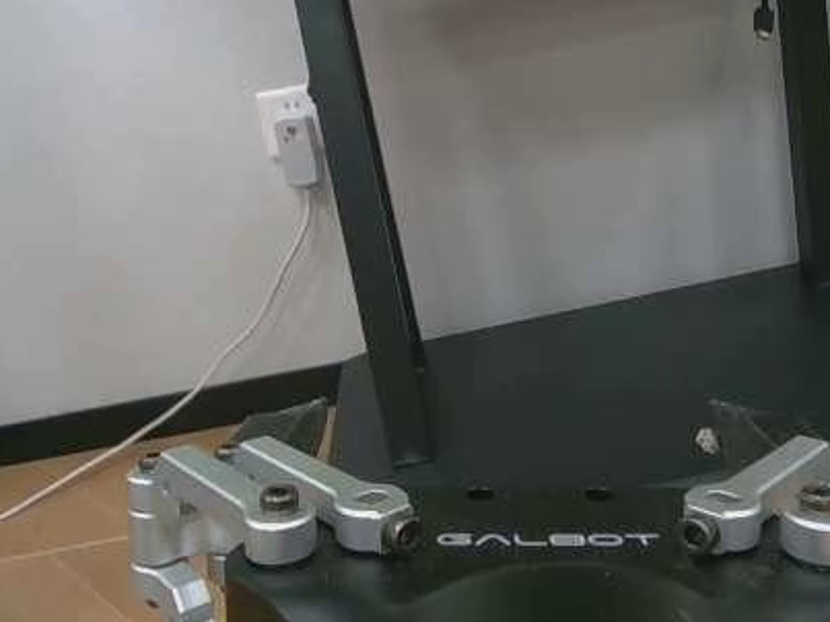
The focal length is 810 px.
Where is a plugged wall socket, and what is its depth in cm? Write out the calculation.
Location: (287, 112)
Endpoints: (283, 89), (301, 187)
Size in the image = sqrt((301 - 283)**2 + (187 - 89)**2) = 100 px
Actual size ~ 12.3 cm
Distance = focal length * actual size / size in the image = 810 * 12.3 / 100 = 99.6 cm
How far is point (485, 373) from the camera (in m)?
0.928
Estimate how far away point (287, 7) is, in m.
0.979
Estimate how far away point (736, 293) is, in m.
1.013
